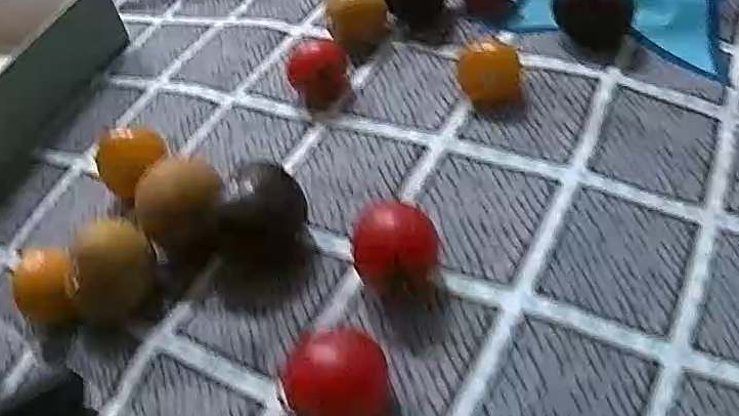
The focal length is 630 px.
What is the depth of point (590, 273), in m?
0.15
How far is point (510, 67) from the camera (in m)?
0.18
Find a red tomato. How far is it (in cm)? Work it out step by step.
Location: (335, 378)
Edges: (282, 384), (387, 375)
Apparent span = √((387 - 282)² + (384 - 375)²) = 105 px
True span ≈ 2.1 cm
Distance from the camera = focal length × true span / apparent span = 630 × 2.1 / 105 = 12.6 cm
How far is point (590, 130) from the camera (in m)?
0.17
